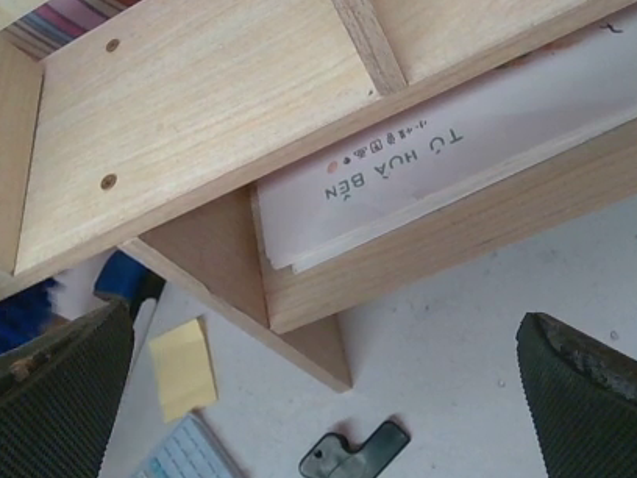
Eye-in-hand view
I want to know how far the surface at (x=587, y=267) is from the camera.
0.416 m
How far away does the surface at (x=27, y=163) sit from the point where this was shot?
0.303 m
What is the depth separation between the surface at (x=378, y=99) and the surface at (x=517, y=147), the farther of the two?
0.094 m
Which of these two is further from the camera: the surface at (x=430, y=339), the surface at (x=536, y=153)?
the surface at (x=430, y=339)
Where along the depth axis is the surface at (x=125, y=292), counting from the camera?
0.576 m
